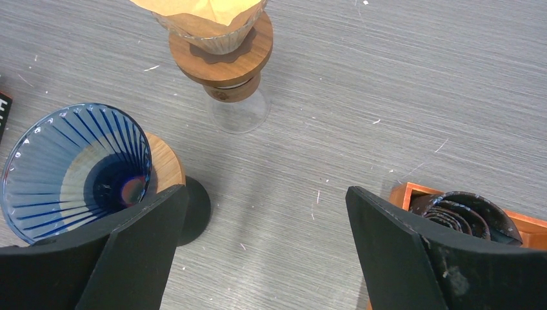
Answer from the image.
Please tell me the depth of the point at (498, 191) as seen from the camera.

36.1cm

Please tell me the depth of the point at (143, 69) as seen from the camera.

42.3cm

Please tell me the depth of the point at (73, 43) as seen from the camera.

43.9cm

Please tell me the depth of the point at (119, 197) as seen from the camera.

24.1cm

